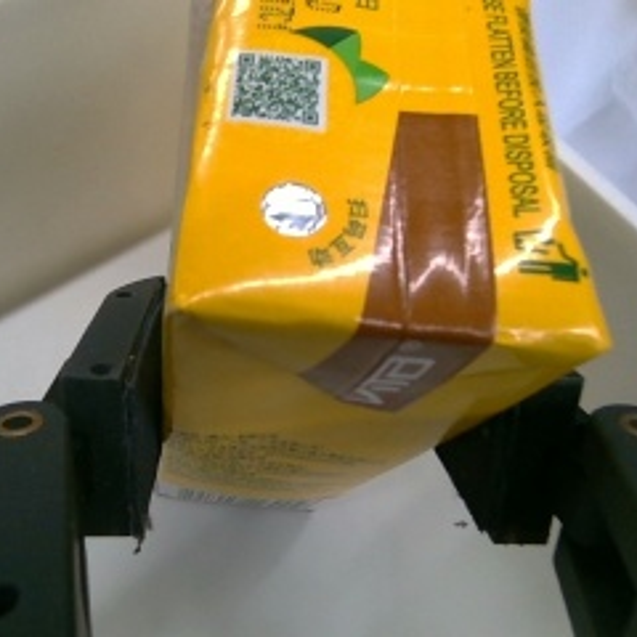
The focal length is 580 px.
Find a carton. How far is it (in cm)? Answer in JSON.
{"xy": [359, 250], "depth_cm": 5.9}
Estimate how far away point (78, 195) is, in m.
0.147
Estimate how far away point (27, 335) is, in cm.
15.8
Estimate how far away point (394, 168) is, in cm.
6.3
